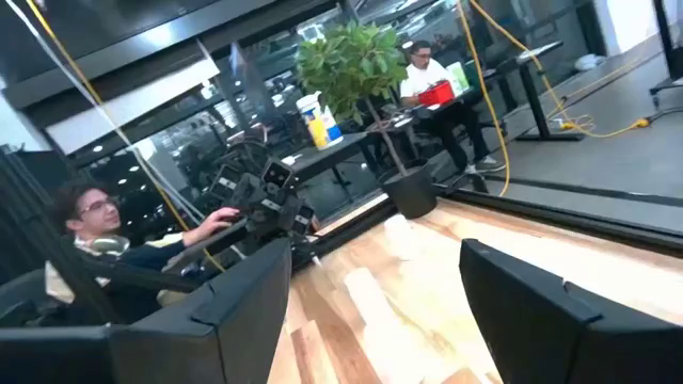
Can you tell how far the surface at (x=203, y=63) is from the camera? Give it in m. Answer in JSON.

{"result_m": 3.14}

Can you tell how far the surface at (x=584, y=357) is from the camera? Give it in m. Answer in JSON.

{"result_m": 0.06}

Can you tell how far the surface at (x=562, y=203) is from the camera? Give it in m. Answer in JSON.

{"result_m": 2.12}

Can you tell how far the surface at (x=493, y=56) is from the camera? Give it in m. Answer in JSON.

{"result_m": 3.00}

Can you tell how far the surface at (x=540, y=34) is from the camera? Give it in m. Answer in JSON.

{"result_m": 3.93}

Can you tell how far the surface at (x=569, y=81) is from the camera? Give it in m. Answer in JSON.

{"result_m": 4.28}

